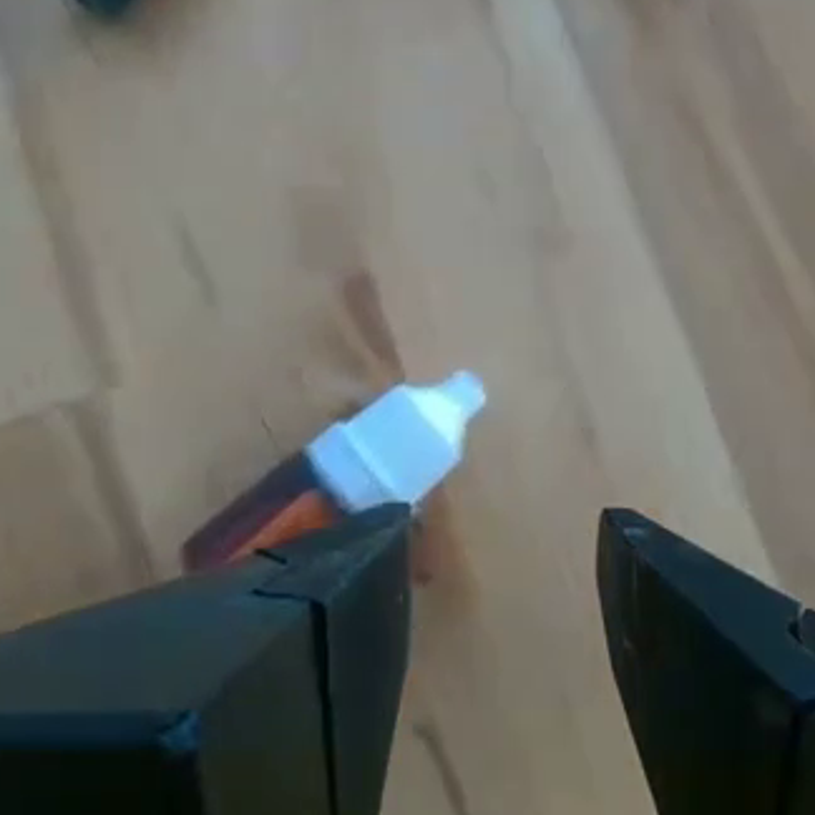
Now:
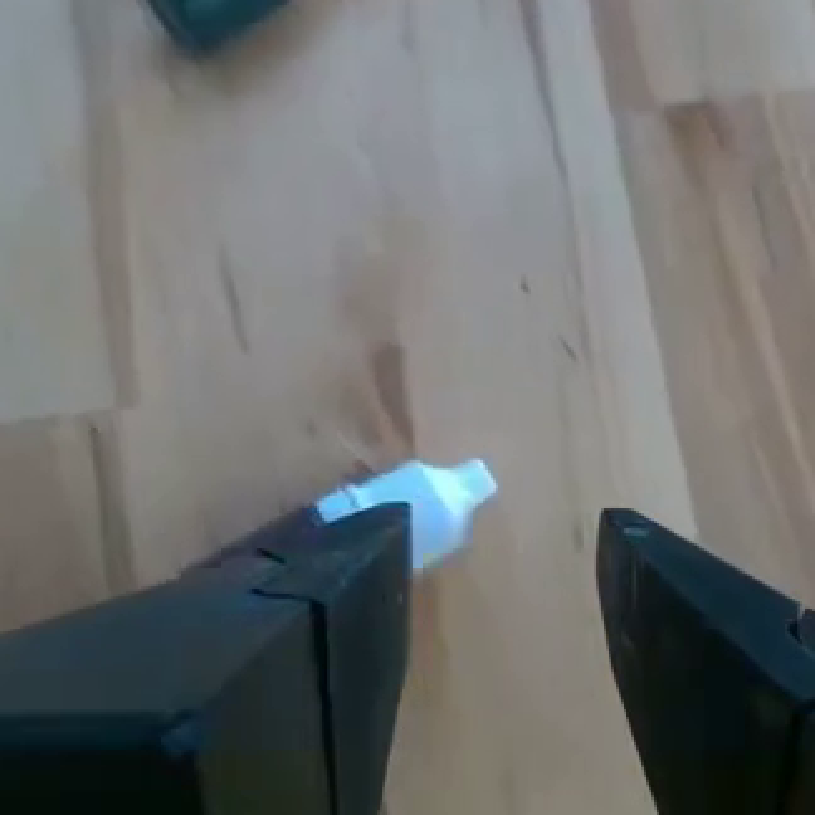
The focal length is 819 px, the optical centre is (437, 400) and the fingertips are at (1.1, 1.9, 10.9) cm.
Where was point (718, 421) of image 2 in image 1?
[719, 295]
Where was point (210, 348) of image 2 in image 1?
[180, 315]
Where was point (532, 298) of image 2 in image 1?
[497, 196]
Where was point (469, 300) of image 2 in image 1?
[431, 212]
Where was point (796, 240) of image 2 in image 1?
[770, 75]
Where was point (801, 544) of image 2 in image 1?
out of view
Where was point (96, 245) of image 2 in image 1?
[49, 233]
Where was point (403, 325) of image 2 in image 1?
[370, 253]
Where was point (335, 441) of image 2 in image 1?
[320, 382]
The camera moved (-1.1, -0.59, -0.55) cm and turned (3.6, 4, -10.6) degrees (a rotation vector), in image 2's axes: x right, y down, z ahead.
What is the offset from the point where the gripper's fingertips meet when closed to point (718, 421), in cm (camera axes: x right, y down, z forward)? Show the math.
Match in image 1: (719, 295)
Lens distortion: small
Without the rotation = (719, 295) rotated by (-3.6, -4, 10.6) degrees = (665, 395)
Shift in x = 665 - 718 = -53 px
Pixels from centre = 665 - 437 = 228 px
Depth = (focal length · move right - pixels from centre · move ahead) / shift = (819 · (-1.1) - 228 · (-0.55)) / (-53) = (-900.9 - (-125.4)) / (-53) = -775.5 / (-53) = 14.6 cm
Right of the camera = (x - centre x) · depth / focal length = (718 - 437) · 14.6 / 819 = 5.0 cm
Down from the camera = (y - centre y) · depth / focal length = (421 - 400) · 14.6 / 819 = 0.4 cm
Offset = (right, down, depth) - fingertips = (5.0, 0.4, 14.6) - (1.1, 1.9, 10.9) = (3.9, -1.5, 3.7) cm
Between the fingers? no
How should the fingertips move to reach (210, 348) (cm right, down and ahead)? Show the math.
Match in image 1: (180, 315)
Lens distortion: small
Without the rotation = (180, 315) rotated by (-3.6, -4, 10.6) degrees = (134, 313)
Shift in x = 134 - 210 = -76 px
Pixels from centre = 134 - 437 = -303 px
Depth = (focal length · move right - pixels from centre · move ahead) / shift = (819 · (-1.1) - (-303) · (-0.55)) / (-76) = (-900.9 - 166.65) / (-76) = -1067.55 / (-76) = 14.0 cm
Right of the camera = (x - centre x) · depth / focal length = (210 - 437) · 14.0 / 819 = -3.9 cm
Down from the camera = (y - centre y) · depth / focal length = (348 - 400) · 14.0 / 819 = -0.9 cm
Offset = (right, down, depth) - fingertips = (-3.9, -0.9, 14.0) - (1.1, 1.9, 10.9) = (-5.0, -2.8, 3.1) cm
Between the fingers? no
